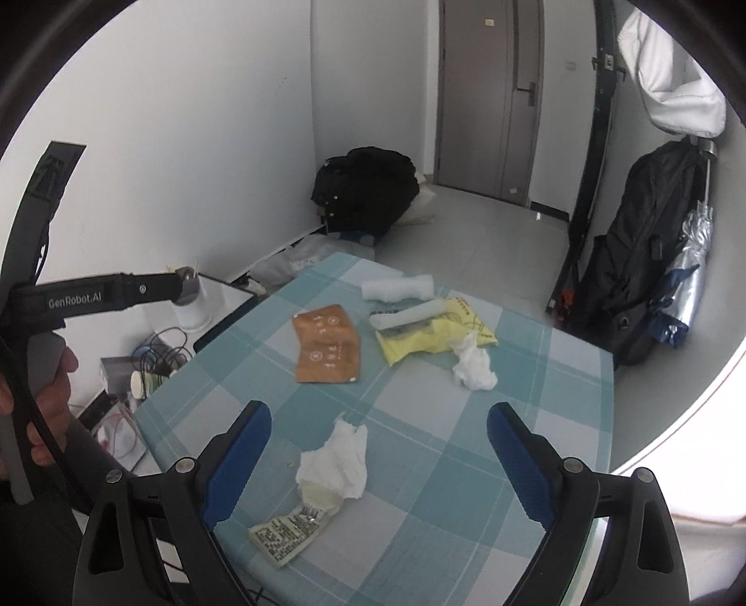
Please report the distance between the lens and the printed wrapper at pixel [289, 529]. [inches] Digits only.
6.4
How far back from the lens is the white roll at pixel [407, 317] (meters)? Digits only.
0.307
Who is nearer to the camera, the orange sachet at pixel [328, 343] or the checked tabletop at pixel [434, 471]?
checked tabletop
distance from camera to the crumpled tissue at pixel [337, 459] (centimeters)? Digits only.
20.0
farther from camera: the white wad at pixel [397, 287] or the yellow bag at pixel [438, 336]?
white wad
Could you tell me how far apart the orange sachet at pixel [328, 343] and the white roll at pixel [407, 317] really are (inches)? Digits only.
3.5
